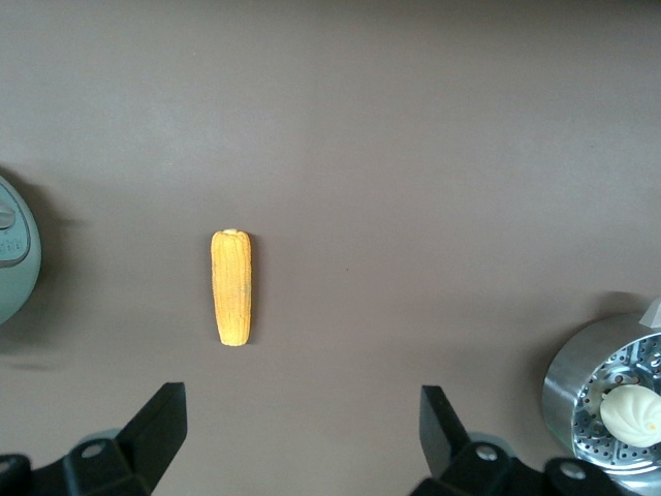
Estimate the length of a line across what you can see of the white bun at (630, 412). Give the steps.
Real size: about 7.5 cm
Opposite edges: (630, 384), (630, 444)
Size in the image = 444 - 384 = 60 px
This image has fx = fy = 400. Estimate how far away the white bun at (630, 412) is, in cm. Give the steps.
Distance from the camera = focal length * real size / size in the image = 400 * 7.5 / 60 = 50.0 cm
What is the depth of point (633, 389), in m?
0.523
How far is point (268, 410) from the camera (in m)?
0.580
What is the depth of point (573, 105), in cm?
51.2
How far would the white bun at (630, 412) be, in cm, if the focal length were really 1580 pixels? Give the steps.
Distance from the camera = focal length * real size / size in the image = 1580 * 7.5 / 60 = 197.5 cm
